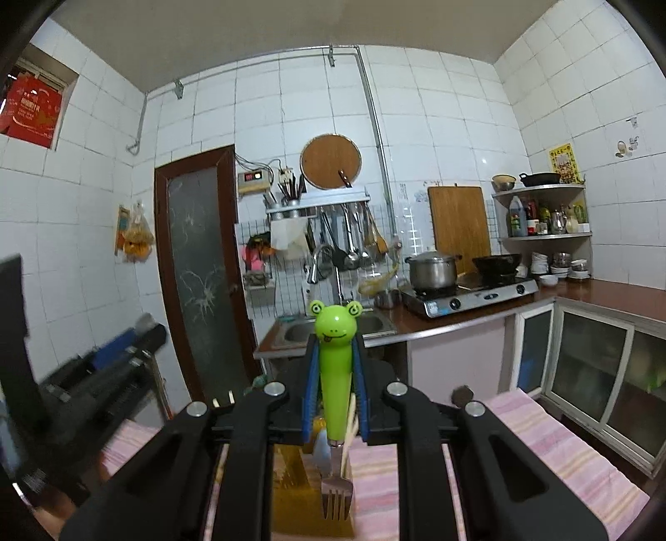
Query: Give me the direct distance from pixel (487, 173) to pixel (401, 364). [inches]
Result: 57.7 inches
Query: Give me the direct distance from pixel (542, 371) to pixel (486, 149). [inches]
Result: 61.8 inches
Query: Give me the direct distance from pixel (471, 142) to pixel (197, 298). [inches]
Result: 87.0 inches
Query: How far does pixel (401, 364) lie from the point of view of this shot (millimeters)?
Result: 1030 millimeters
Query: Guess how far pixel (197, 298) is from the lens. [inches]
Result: 60.2 inches
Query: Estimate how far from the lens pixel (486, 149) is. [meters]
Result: 1.499 meters
